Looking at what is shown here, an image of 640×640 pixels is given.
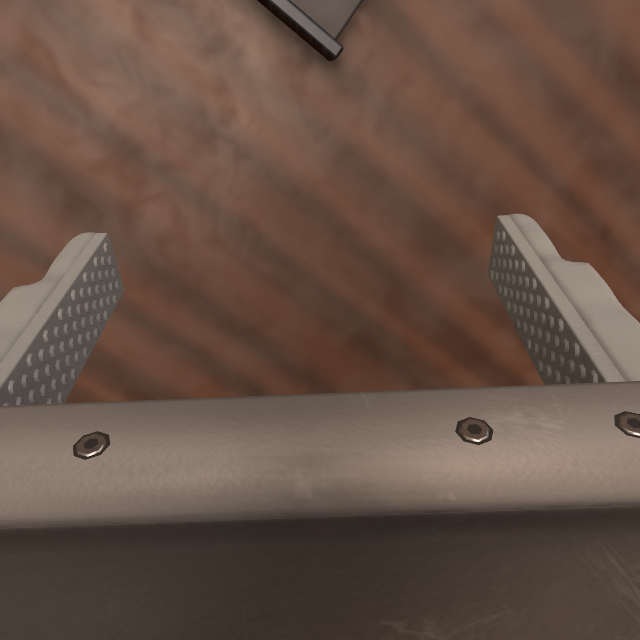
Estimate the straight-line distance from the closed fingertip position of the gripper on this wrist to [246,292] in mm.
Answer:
206

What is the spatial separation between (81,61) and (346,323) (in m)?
0.224

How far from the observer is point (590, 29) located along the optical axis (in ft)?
1.095

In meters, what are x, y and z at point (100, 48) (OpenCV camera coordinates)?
(-0.121, -0.150, 0.302)

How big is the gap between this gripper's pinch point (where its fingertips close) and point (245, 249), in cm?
19.7

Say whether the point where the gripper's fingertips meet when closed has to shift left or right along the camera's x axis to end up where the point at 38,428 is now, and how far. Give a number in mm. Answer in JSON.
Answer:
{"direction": "left", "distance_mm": 34}

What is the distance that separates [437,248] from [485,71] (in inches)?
4.40

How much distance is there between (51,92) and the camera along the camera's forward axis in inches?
12.05

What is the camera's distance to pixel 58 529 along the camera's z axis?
63 millimetres

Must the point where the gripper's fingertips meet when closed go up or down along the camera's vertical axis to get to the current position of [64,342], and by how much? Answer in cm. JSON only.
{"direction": "down", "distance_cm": 2.5}

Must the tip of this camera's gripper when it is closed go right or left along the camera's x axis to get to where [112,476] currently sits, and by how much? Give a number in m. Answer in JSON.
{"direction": "left", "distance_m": 0.021}

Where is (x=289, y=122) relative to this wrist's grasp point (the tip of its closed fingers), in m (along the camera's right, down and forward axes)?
(-0.013, -0.099, 0.166)

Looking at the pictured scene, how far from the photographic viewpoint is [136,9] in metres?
0.297

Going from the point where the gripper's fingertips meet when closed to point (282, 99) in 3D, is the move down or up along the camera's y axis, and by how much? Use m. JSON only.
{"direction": "up", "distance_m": 0.111}

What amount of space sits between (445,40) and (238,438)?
1.058 ft

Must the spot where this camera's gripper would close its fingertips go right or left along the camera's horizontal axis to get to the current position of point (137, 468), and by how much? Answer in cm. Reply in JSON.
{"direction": "left", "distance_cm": 1.8}

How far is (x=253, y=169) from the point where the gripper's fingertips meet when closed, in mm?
191

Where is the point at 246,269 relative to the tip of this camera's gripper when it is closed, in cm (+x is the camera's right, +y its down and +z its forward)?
(-4.3, -1.3, 19.5)

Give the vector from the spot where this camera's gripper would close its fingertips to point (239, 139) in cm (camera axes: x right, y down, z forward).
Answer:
(-4.3, -8.9, 16.6)

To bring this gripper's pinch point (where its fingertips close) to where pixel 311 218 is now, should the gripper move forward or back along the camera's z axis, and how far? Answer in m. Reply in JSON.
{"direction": "forward", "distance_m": 0.189}
